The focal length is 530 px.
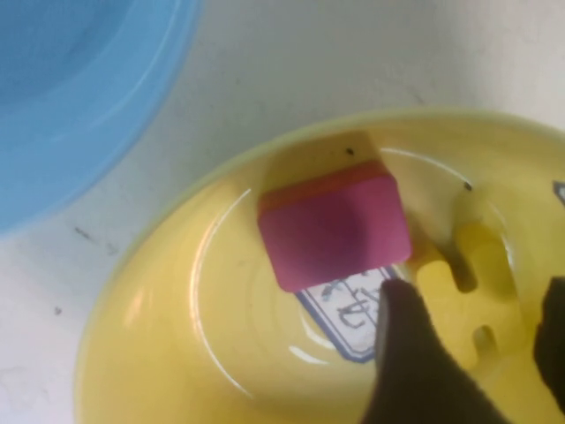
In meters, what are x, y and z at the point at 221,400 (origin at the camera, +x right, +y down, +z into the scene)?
(-0.015, 0.050, 0.147)

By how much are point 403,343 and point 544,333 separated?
50 mm

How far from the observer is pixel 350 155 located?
0.126 meters

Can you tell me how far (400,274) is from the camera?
0.458 ft

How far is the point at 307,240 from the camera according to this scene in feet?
0.399

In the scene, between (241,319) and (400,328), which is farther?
(241,319)

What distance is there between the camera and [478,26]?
0.393 feet

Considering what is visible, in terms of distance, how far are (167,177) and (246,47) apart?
3.6 cm

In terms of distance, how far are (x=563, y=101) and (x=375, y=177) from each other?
0.050 meters

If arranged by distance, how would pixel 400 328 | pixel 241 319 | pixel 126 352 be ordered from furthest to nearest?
pixel 241 319, pixel 126 352, pixel 400 328

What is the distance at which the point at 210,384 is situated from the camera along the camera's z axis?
5.75 inches

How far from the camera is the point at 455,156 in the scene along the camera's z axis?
0.403 ft

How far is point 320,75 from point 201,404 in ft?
0.294

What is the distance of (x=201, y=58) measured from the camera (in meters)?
0.121

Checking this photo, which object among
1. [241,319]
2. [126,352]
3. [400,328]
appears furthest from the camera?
[241,319]

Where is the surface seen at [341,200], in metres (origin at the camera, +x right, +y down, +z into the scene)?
(0.015, -0.004, 0.118)

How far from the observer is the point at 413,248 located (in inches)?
5.31

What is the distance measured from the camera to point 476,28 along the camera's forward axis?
12.0 cm

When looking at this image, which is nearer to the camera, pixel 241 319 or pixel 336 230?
pixel 336 230

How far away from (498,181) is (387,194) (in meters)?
0.028

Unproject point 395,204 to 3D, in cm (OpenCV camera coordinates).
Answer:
(2.7, -0.3, 11.9)

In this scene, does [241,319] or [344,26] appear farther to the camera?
[241,319]
